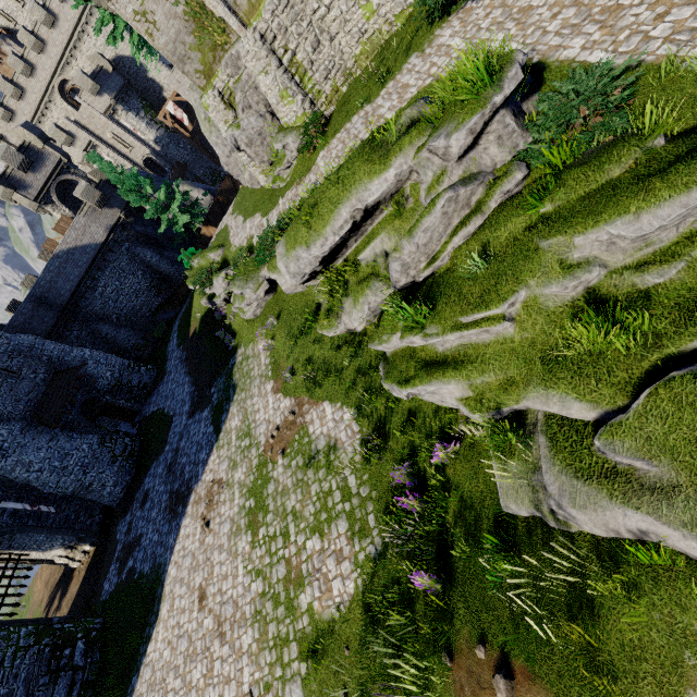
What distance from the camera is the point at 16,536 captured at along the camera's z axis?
21.8 metres

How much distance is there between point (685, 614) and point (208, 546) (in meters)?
14.5

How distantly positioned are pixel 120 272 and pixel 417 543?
37.1 metres

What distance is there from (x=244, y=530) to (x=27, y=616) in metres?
35.3

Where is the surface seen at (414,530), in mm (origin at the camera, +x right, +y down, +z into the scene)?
(1535, 4249, 8117)

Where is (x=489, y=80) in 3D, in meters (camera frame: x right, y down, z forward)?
(2.73, -5.19, 6.74)

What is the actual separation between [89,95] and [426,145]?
167 feet

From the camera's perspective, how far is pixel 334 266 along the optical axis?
40.2 ft

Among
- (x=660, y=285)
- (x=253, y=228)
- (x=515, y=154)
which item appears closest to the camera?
(x=660, y=285)

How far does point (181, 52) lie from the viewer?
57.0 ft

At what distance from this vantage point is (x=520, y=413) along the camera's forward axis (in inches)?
239

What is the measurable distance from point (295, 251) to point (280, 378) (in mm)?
5781

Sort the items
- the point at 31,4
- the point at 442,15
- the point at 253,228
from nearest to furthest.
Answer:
the point at 442,15
the point at 253,228
the point at 31,4

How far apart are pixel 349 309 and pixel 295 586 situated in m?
8.69

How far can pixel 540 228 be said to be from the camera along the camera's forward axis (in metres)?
6.07

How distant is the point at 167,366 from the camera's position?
29.4 m

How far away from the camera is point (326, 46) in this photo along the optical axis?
15797 millimetres

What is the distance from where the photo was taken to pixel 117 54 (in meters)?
41.7

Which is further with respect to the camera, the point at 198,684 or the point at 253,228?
the point at 253,228

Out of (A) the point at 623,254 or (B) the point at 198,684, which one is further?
(B) the point at 198,684

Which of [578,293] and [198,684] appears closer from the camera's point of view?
[578,293]

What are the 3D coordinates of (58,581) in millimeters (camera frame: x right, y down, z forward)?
(-22395, 17941, 26891)

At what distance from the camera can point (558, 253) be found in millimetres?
5676
